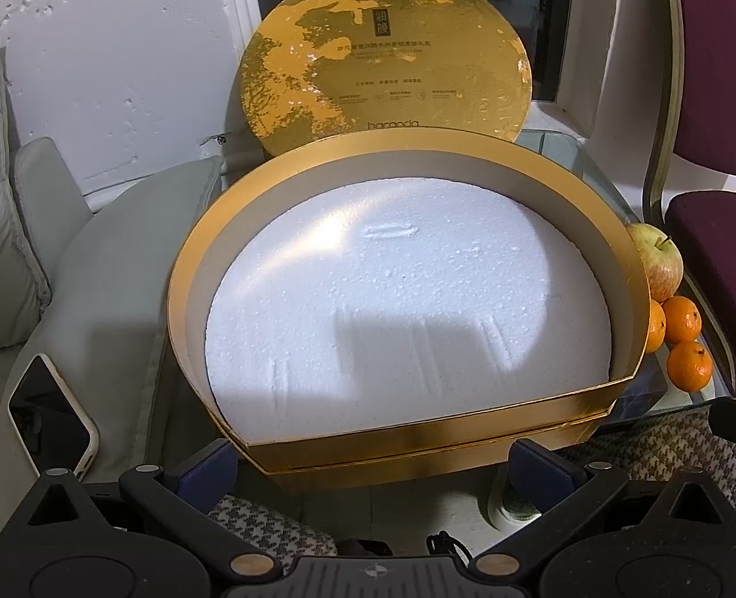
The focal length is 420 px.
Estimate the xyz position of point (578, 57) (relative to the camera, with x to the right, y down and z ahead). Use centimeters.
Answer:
(33.0, -39.8, 53.0)

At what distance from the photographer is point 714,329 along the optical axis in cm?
34.5

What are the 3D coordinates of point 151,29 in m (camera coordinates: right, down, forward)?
(-0.281, -0.360, 0.410)

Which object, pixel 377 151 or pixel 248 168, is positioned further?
pixel 248 168

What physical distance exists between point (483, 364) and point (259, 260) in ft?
0.726

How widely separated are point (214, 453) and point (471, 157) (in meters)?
0.380

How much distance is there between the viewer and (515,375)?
282mm

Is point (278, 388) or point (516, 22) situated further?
point (516, 22)

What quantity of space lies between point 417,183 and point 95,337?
366mm

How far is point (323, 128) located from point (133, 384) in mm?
331

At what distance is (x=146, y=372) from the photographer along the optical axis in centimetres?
32.9

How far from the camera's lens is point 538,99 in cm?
62.7

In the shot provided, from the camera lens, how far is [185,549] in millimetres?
61

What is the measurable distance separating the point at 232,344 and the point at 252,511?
0.132 metres

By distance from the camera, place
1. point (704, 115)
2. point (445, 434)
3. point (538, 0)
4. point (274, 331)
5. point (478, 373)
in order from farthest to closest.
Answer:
point (538, 0) > point (704, 115) > point (274, 331) > point (478, 373) > point (445, 434)

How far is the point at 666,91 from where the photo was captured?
0.409 metres

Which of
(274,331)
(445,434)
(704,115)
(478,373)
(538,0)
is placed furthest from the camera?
(538,0)

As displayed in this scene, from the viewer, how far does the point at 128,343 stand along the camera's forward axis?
0.344 metres

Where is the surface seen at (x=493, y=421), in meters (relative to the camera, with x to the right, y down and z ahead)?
(0.065, 0.063, 0.205)

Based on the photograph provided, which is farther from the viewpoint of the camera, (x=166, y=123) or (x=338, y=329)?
(x=166, y=123)

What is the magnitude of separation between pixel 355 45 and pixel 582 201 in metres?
0.322

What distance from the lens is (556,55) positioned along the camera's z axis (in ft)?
1.855

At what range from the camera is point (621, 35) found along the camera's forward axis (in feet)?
1.397
